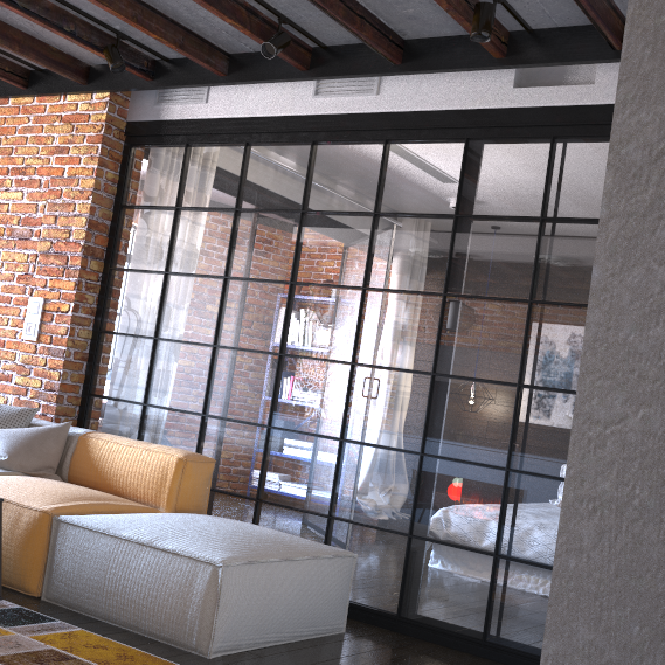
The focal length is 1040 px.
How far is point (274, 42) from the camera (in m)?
4.77
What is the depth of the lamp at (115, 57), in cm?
543.2
